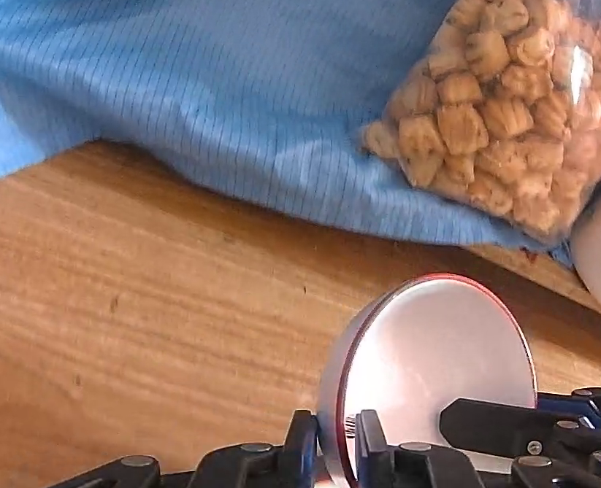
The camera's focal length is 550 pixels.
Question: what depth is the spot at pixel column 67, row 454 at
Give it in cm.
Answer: 19.8 cm.

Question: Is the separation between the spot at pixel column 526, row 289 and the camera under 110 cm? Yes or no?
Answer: Yes.

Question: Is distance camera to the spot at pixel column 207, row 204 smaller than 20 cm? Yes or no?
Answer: No.

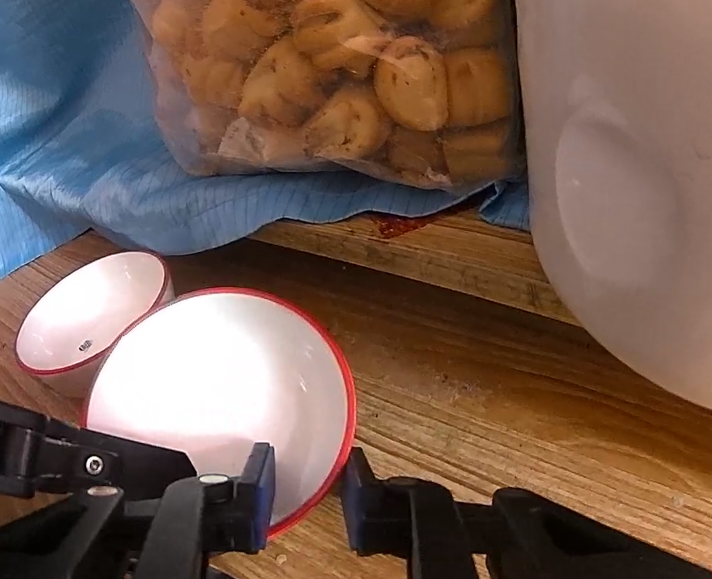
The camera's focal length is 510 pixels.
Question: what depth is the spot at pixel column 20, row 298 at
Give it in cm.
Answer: 31.5 cm.

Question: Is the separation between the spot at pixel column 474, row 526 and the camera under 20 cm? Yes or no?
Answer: Yes.

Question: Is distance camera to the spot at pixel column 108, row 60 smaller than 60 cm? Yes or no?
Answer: Yes.

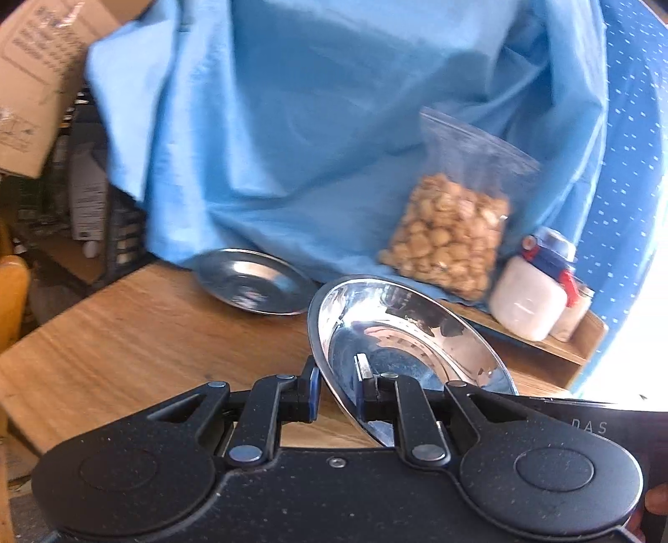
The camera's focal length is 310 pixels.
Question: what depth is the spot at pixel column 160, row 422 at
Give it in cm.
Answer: 6.5 cm.

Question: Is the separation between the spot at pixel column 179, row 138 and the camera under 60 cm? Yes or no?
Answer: Yes.

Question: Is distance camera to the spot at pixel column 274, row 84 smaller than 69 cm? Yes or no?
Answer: Yes.

